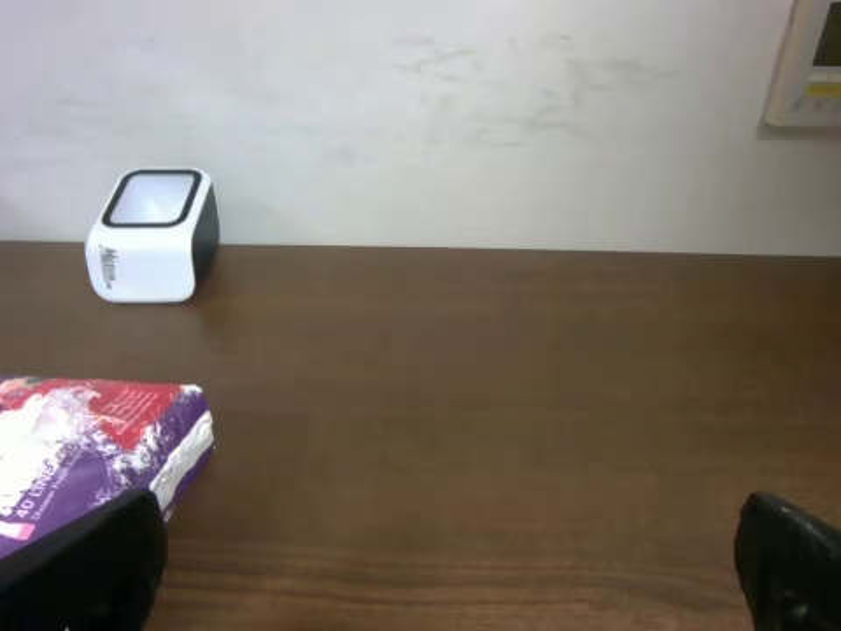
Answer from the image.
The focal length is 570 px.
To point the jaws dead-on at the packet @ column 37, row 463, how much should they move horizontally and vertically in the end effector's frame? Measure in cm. Left by 18.3 centimeters, down by 9.5 centimeters.
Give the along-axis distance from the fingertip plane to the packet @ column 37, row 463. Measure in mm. 129 millimeters.
